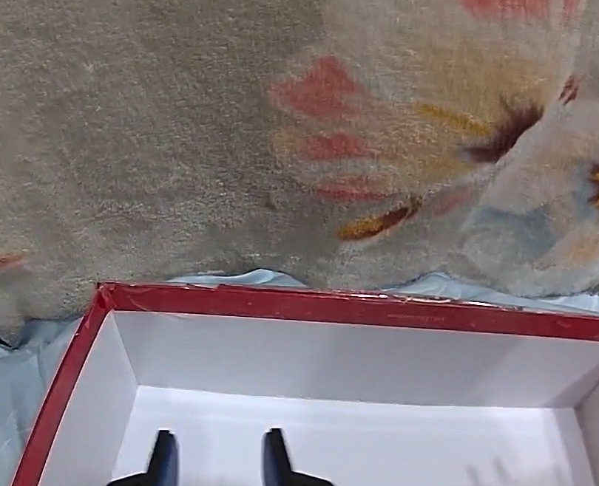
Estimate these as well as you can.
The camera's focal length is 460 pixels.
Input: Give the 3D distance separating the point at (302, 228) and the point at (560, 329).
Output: ~0.171 m
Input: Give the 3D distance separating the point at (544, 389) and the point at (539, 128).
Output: ~0.163 m
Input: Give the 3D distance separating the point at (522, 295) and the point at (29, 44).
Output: ~0.389 m
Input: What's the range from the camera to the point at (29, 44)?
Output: 0.184 m.
